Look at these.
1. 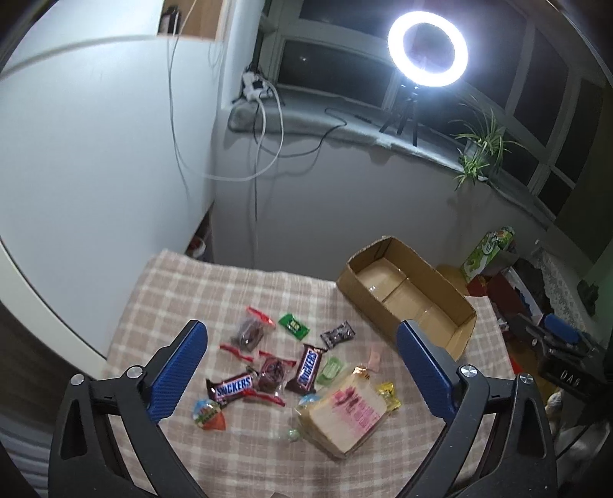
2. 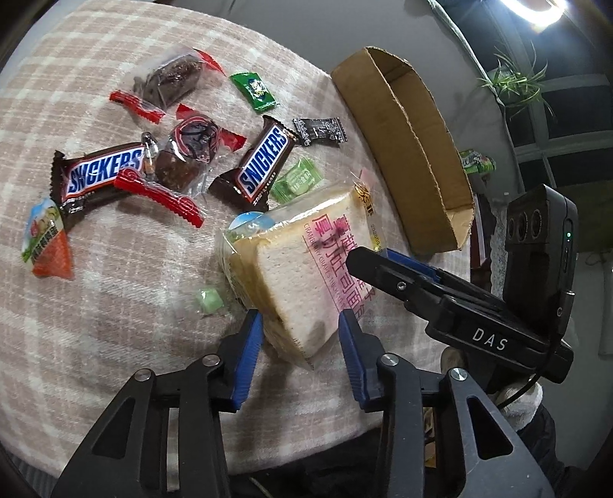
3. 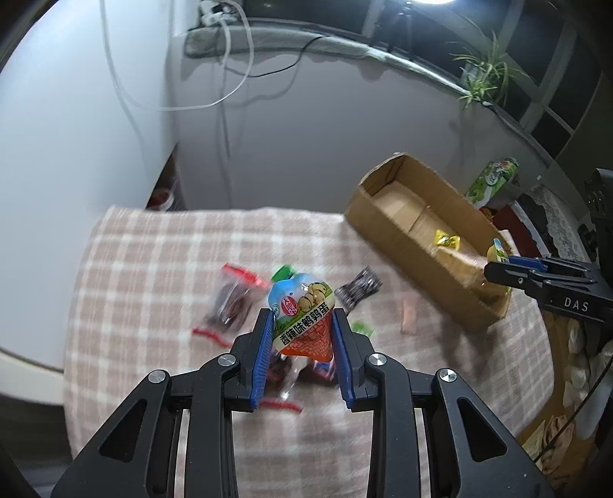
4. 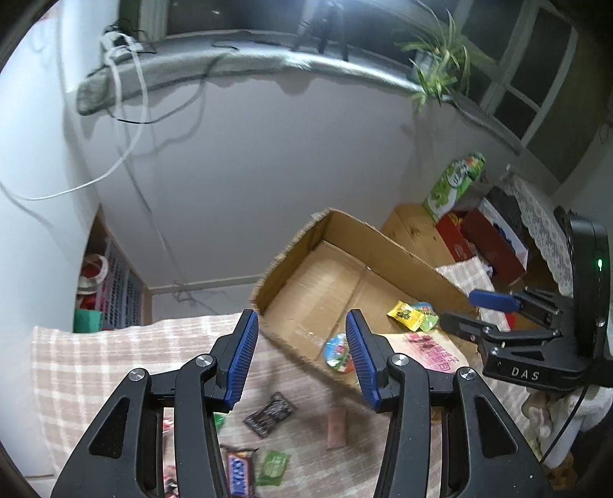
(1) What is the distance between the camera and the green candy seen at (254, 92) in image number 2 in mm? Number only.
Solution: 156
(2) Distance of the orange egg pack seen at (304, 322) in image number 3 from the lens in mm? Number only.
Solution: 111
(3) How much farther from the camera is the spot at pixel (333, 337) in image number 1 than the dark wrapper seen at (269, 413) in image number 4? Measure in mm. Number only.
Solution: 158
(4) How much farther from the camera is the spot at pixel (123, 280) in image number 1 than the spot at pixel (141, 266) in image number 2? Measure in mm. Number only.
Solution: 185
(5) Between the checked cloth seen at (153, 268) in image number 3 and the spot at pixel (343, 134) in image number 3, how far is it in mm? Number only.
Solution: 589
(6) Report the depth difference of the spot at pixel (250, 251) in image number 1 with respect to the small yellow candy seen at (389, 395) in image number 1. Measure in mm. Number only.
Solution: 635
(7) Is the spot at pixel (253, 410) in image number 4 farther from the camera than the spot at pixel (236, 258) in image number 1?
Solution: No
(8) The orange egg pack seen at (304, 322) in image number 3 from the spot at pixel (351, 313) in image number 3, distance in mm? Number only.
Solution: 146
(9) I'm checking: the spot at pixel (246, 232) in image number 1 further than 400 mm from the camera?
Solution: Yes
